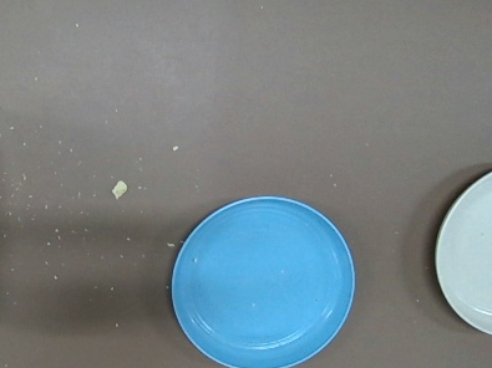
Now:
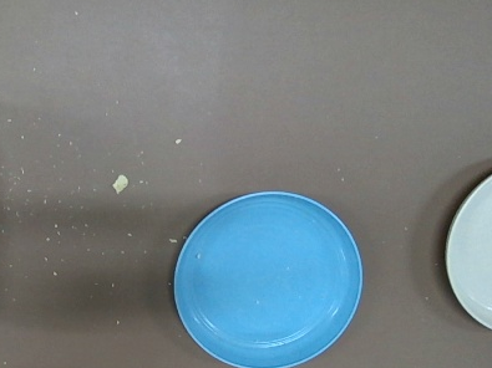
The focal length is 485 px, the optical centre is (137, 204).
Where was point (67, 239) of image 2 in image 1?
[68, 243]
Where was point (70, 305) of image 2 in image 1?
[70, 308]
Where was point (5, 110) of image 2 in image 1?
[8, 118]
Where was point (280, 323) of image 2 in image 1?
[276, 326]
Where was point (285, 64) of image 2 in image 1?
[278, 73]
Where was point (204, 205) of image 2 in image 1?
[201, 210]
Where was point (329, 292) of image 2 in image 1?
[323, 295]
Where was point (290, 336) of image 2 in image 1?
[285, 338]
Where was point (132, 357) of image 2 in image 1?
[131, 359]
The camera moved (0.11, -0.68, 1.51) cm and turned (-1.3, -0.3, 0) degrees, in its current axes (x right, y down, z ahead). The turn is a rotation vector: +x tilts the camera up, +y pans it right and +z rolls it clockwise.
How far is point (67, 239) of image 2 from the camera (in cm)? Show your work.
In image 1: (68, 243)
Lens distortion: small
Corrected for the turn = (68, 243) rotated by (1.3, 0.3, 0) degrees = (71, 232)
Parallax in y = 232 - 239 = -7 px, too small to triangulate
Estimated depth ≈ 52.8 cm
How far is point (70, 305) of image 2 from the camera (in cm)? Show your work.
In image 1: (70, 308)
Lens distortion: small
Corrected for the turn = (70, 308) rotated by (1.3, 0.3, 0) degrees = (73, 296)
Parallax in y = 296 - 305 = -9 px, too small to triangulate
Estimated depth ≈ 54.2 cm
